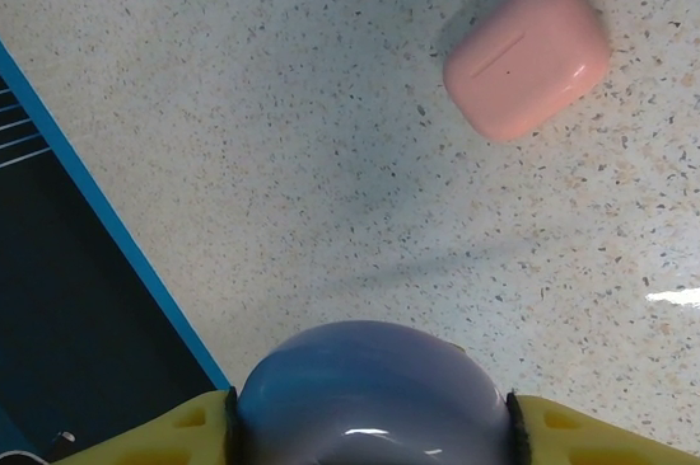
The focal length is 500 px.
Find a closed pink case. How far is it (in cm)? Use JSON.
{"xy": [527, 56], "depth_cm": 17.6}
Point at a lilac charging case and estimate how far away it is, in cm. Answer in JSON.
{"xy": [371, 421], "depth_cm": 7.3}
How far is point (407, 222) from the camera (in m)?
0.28
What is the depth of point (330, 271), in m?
0.34
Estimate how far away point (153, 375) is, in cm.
57.0
